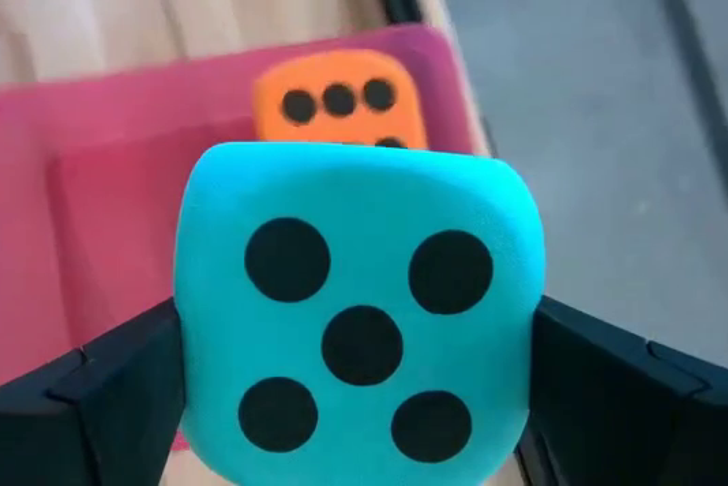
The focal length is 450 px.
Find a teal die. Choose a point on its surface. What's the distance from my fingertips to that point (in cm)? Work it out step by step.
Where the fingertips would meet: pixel (360, 314), depth ≈ 10.9 cm
Teal die: pixel (361, 249), depth ≈ 8.7 cm
Forward = object depth − fingertip depth = 8.7 − 10.9 = -2.2 cm
Right of the fingertips ≈ -0.2 cm
Down from the fingertips ≈ -1.6 cm
Straight-line distance = √(forward² + right² + down²) = √((-2.2)² + (-0.2)² + (-1.6)²) = 2.7 cm
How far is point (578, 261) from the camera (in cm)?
112.1
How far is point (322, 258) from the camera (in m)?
0.087
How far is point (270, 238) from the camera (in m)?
0.086
